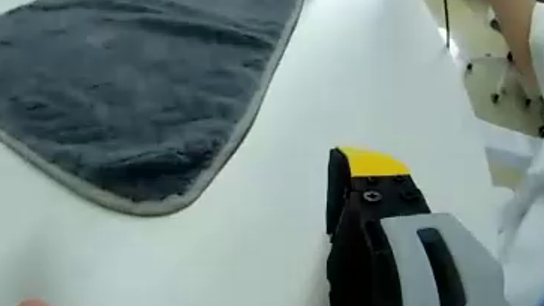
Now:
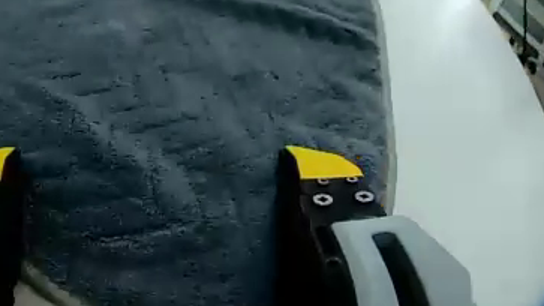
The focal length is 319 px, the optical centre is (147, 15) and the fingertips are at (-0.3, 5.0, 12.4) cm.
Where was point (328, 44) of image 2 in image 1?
[230, 46]
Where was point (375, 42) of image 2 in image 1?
[273, 43]
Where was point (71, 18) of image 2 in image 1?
[63, 36]
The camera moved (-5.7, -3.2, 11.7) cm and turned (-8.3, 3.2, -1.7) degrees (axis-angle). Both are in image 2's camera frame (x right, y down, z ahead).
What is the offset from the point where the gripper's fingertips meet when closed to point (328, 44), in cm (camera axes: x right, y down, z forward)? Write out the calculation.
Same point in image 1: (230, 46)
Lens distortion: too large to triangulate
Estimated depth ≈ 18.5 cm
Right of the camera ≈ 12.0 cm
Down from the camera ≈ 1.9 cm
Offset = (right, down, depth) − fingertips = (12.0, 1.9, 18.5) − (-0.3, 5.0, 12.4) = (12.3, -3.1, 6.1) cm
If I closed now, would that point be between the fingertips? no
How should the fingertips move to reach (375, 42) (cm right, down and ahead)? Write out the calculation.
Same point in image 1: (273, 43)
Lens distortion: too large to triangulate
Estimated depth ≈ 18.3 cm
Right of the camera ≈ 16.2 cm
Down from the camera ≈ 2.0 cm
Offset = (right, down, depth) − fingertips = (16.2, 2.0, 18.3) − (-0.3, 5.0, 12.4) = (16.5, -3.0, 5.9) cm
If I closed now, would that point be between the fingertips? no
